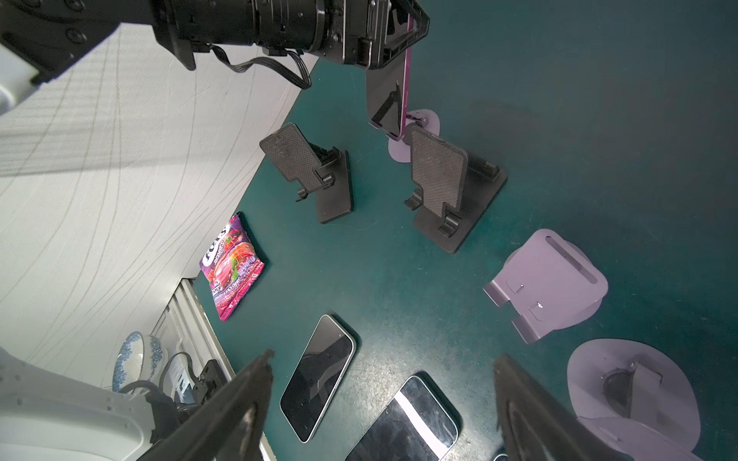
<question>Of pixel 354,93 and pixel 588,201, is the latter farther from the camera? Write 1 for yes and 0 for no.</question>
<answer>0</answer>
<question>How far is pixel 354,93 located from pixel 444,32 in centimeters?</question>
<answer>17.6 cm or so.</answer>
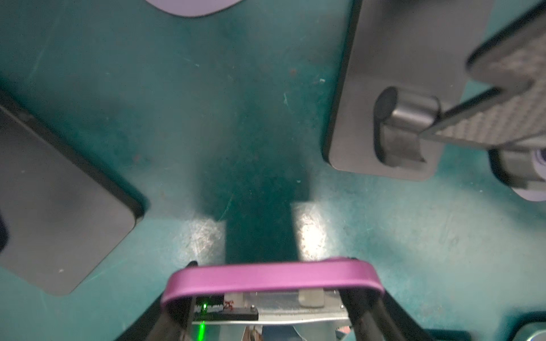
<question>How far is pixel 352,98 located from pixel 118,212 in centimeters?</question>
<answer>13.7 cm or so.</answer>
